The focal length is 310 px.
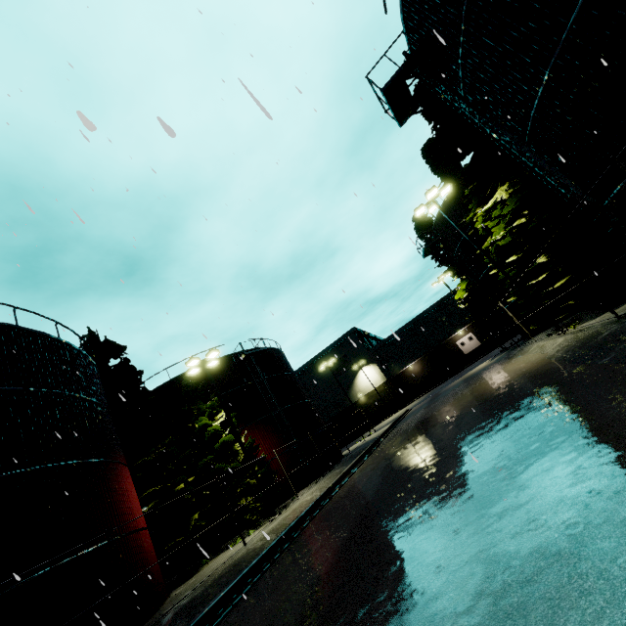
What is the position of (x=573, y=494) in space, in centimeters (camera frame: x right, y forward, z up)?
(270, 324, -188)

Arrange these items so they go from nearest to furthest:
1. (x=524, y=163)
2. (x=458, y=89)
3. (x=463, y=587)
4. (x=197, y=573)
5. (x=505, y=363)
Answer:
(x=463, y=587)
(x=524, y=163)
(x=458, y=89)
(x=197, y=573)
(x=505, y=363)

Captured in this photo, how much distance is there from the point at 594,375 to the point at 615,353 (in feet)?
3.11

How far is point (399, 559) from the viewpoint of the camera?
13.8 ft

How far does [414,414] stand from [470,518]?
24793mm

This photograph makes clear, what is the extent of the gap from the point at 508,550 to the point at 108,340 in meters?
25.3

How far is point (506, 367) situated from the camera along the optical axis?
696 inches

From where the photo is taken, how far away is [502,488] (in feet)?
14.2

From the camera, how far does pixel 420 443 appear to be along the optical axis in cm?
1167

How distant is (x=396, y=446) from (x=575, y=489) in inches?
490

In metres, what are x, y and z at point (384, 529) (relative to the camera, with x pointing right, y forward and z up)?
(1.29, 5.61, -3.88)

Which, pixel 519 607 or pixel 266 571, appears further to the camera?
pixel 266 571

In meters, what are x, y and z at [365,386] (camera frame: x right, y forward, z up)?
(9.14, 54.69, -12.90)

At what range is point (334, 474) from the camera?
19.9m

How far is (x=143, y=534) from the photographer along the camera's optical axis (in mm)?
13914

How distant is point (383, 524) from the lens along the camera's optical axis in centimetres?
588

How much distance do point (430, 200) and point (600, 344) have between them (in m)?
12.9

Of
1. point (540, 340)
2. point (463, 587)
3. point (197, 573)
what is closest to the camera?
point (463, 587)

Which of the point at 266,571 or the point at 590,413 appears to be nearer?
the point at 590,413

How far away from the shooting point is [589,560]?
93.4 inches

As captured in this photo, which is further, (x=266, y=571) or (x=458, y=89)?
(x=458, y=89)

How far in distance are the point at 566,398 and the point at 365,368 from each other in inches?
1961

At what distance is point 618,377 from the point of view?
557 cm
